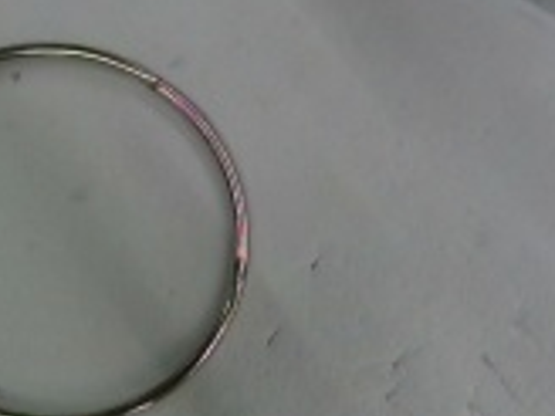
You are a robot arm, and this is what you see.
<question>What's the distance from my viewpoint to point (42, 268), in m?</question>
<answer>0.165 m</answer>
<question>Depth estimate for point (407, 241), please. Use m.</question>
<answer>0.173 m</answer>
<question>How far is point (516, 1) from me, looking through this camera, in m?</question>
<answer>0.180 m</answer>
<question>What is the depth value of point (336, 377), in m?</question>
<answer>0.169 m</answer>
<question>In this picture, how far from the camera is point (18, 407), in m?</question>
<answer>0.162 m</answer>
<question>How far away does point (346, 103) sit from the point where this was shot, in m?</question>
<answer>0.175 m</answer>
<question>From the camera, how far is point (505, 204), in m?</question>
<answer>0.176 m</answer>
